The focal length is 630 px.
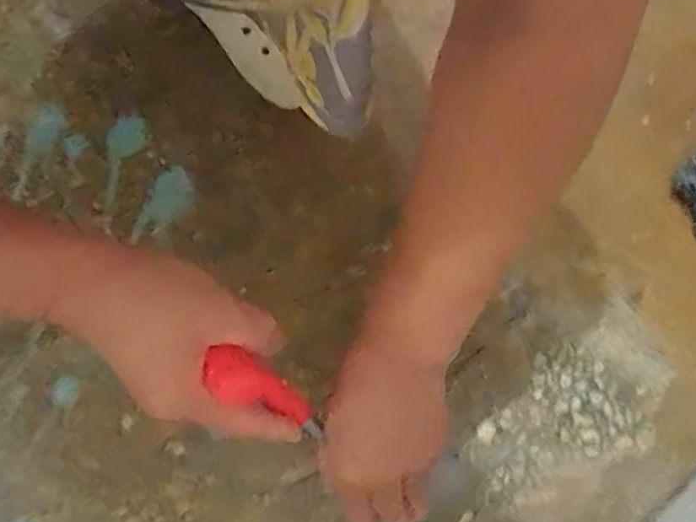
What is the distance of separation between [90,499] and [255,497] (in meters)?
0.122

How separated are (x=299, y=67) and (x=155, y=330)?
6.58 inches

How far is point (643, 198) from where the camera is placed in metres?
0.506

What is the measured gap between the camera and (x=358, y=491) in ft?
1.257

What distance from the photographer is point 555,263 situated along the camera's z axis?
1.652 ft

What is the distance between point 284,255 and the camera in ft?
1.807

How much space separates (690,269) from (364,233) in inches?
10.81

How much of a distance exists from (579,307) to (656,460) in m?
0.129

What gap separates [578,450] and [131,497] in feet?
1.101

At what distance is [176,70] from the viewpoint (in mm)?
601

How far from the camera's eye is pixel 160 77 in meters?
0.599

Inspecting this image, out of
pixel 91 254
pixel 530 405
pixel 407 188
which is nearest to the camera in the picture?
pixel 91 254

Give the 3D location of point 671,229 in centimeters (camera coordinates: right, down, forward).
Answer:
(27.3, -2.6, 49.7)

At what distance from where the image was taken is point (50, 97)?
1.962 feet

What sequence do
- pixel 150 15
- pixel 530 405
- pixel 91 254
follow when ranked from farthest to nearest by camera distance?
pixel 150 15 → pixel 530 405 → pixel 91 254

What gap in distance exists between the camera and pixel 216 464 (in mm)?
485

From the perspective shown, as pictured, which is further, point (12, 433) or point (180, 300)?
point (12, 433)

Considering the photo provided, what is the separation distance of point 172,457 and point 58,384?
0.107m

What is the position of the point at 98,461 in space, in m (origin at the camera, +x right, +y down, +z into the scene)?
(-0.183, 0.150, 0.499)

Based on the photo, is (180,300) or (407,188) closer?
(180,300)

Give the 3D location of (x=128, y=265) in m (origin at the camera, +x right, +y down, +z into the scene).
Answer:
(-0.104, 0.002, 0.319)

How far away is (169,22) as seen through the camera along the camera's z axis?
612mm

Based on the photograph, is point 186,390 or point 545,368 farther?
point 545,368
